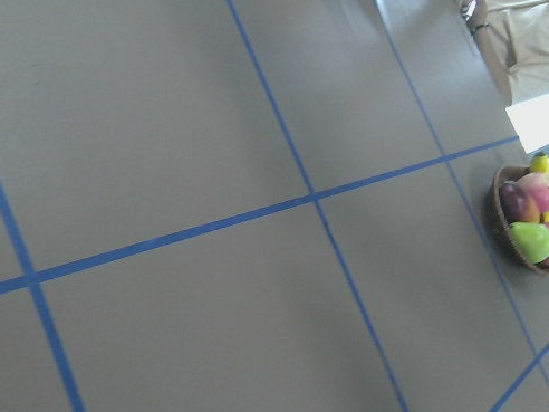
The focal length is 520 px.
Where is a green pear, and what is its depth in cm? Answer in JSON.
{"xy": [532, 237], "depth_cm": 94.1}
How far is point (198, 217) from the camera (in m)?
0.571
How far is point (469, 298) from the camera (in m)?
0.851
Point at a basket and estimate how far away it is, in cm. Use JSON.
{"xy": [498, 226], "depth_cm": 96.0}
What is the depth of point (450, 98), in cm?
105.3
